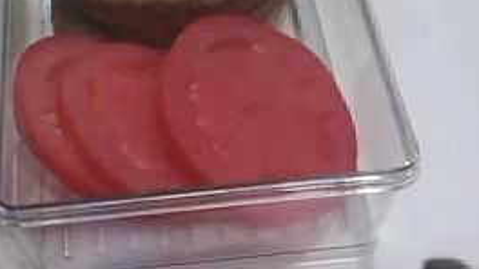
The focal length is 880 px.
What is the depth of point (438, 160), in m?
0.334
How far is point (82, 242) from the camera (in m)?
0.288
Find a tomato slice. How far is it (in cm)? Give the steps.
Pixel: (109, 95)
Edges: (69, 132), (158, 111)
Span in the image = sqrt((158 - 69)**2 + (132 - 111)**2) = 91 px
Actual span ~ 3.2 cm
Distance = focal length * actual span / span in the image = 880 * 3.2 / 91 = 30.9 cm
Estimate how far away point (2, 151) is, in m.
0.290
